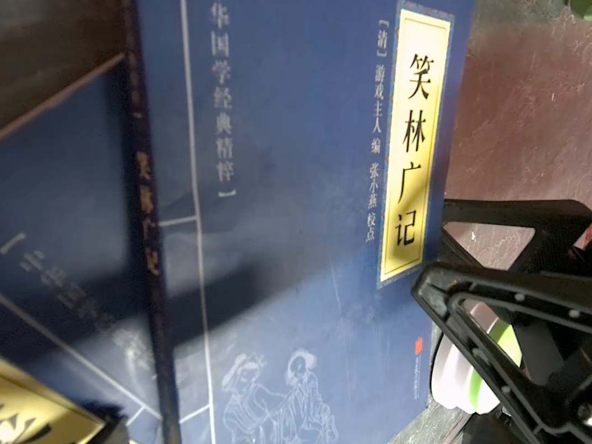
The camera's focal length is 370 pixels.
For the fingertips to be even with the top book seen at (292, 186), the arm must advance 0.041m.
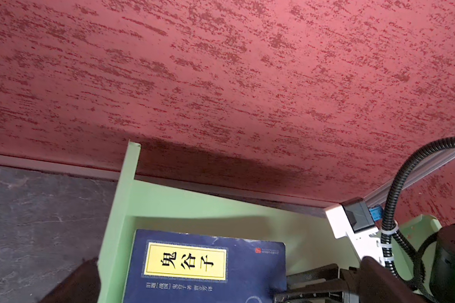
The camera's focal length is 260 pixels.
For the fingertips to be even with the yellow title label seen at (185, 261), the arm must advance 0.134m.
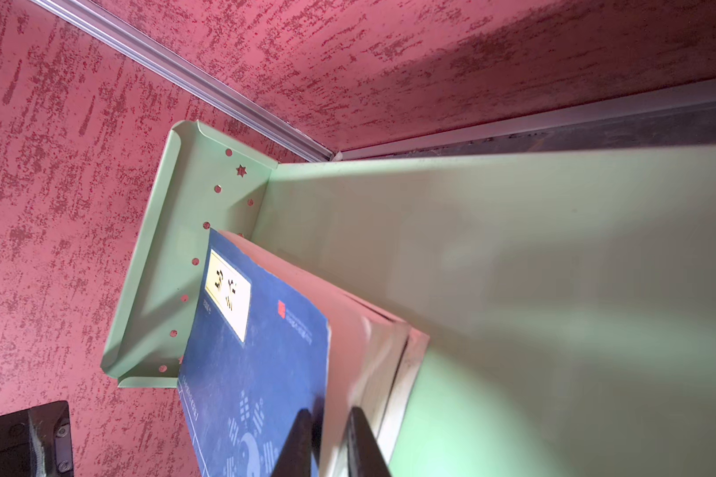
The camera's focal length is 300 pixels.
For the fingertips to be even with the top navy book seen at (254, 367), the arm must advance 0.042m.
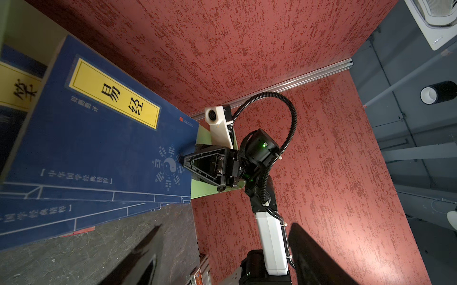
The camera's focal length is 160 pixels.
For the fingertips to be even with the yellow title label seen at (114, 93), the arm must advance 0.109m.
